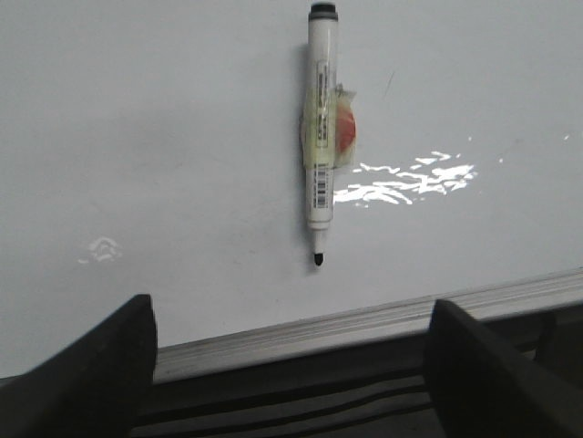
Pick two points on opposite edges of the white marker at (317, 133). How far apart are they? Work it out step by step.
Real size ≈ 1.5 cm
Endpoints: (305, 133), (334, 134)
Apparent size = √((334 − 305)² + (134 − 133)²) = 29 px
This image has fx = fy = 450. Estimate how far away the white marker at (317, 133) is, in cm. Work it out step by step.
Depth = focal length × real size / apparent size = 450 × 1.5 / 29 = 23.3 cm
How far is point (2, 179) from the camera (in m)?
0.258
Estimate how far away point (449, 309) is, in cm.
10.7
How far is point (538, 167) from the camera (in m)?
0.257
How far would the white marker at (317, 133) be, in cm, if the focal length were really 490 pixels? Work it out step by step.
Depth = focal length × real size / apparent size = 490 × 1.5 / 29 = 25.3 cm
